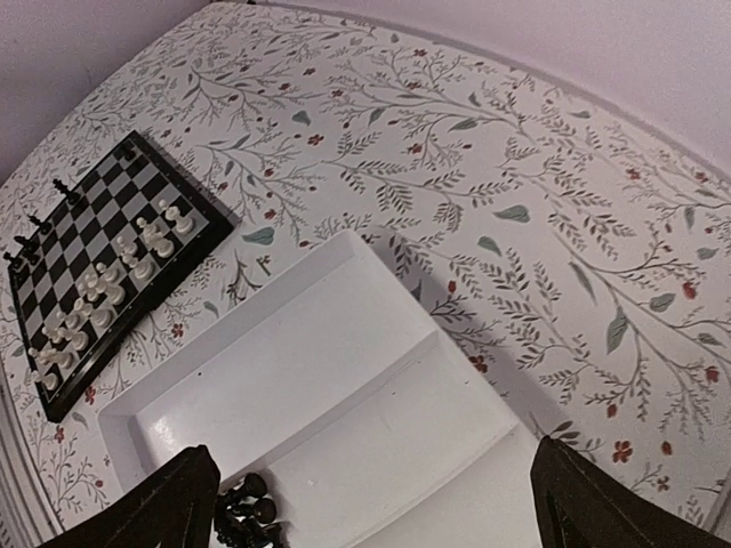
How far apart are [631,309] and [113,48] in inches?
39.82

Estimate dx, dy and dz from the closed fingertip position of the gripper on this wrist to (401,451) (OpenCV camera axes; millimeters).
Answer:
(21, 68, 148)

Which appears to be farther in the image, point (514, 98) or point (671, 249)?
point (514, 98)

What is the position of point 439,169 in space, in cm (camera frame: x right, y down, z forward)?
(6.6, -9.4, 34.8)

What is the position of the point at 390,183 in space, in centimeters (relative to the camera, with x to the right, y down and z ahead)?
(2.1, -8.0, 34.9)

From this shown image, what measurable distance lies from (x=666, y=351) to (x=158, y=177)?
525 millimetres

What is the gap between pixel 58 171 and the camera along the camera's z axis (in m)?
0.497

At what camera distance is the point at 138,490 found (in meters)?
0.066

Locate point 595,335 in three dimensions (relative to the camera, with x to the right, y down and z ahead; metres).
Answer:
(0.170, 0.048, 0.254)

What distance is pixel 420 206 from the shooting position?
1.088ft

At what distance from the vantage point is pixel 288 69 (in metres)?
0.477

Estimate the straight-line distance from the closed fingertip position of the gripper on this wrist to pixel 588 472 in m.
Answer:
0.054

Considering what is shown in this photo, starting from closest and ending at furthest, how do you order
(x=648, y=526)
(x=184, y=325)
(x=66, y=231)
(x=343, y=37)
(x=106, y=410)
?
1. (x=648, y=526)
2. (x=106, y=410)
3. (x=184, y=325)
4. (x=66, y=231)
5. (x=343, y=37)

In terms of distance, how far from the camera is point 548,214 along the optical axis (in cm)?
30.7

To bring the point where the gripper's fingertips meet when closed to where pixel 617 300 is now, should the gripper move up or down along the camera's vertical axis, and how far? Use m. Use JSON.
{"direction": "up", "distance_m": 0.029}

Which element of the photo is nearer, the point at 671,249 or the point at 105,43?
the point at 671,249

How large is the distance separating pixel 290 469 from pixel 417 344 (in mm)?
126

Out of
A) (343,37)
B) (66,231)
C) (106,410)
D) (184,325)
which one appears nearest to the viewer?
(106,410)

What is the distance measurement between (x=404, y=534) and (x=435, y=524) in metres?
0.021

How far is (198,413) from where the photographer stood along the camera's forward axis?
10.86 inches

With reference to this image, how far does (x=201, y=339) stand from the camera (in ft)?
0.901

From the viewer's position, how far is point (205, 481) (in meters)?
0.092

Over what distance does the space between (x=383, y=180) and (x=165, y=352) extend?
25.2 centimetres

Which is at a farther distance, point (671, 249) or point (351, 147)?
point (351, 147)

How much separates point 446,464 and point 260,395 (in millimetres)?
143

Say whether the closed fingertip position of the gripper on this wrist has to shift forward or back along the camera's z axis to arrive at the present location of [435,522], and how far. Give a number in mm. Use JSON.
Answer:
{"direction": "forward", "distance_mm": 121}

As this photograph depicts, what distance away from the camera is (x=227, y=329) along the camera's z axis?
11.20 inches
